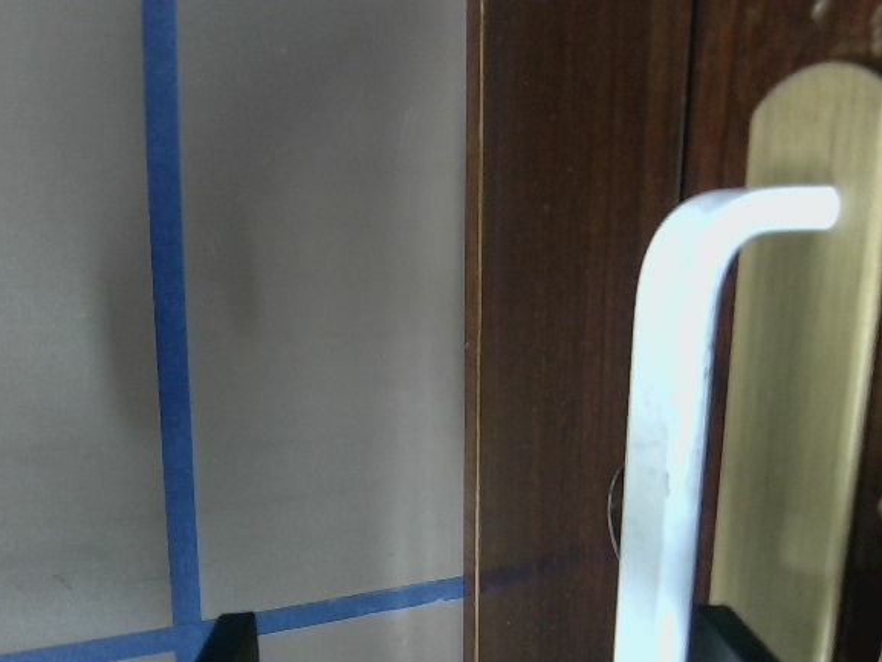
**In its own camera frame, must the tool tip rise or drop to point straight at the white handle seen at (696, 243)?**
up

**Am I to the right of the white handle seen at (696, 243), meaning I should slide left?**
nope

